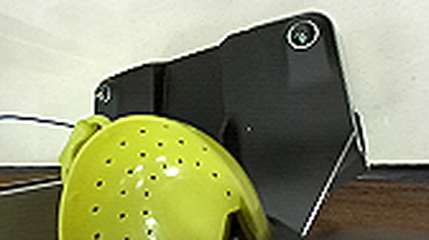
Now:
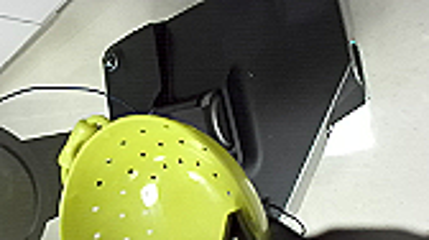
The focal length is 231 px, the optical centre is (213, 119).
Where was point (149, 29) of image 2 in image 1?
[149, 68]
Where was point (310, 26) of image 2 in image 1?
[313, 96]
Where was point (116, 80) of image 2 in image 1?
[106, 110]
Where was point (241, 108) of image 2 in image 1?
hidden
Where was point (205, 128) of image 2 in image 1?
hidden
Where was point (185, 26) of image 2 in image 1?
[186, 69]
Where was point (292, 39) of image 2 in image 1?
[294, 105]
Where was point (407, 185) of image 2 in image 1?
out of view
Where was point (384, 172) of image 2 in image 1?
out of view
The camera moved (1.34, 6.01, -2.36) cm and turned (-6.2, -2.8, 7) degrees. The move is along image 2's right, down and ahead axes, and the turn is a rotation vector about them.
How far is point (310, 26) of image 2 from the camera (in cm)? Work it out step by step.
In image 1: (313, 96)
Lens distortion: small
With the camera's turn undone = (313, 96) rotated by (6.2, 2.8, -7) degrees = (324, 56)
Shift in y = 56 - 26 = 30 px
Pixels from centre = 56 - 119 = -63 px
Depth = (focal length * move down - pixels from centre * move ahead) / shift = (231 * 6.01 - (-63) * (-2.36)) / 30 = (1388.31 - 148.68) / 30 = 1239.63 / 30 = 41.3 cm
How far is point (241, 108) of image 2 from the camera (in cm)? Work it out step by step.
In image 1: hidden, so can't triangulate
Depth by eye ~ 45.4 cm
